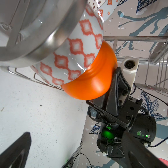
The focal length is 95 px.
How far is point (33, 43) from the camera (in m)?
0.058
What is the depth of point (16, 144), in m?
0.075
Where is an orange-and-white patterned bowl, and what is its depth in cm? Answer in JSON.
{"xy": [73, 50], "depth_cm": 9.3}
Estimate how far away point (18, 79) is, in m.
0.190
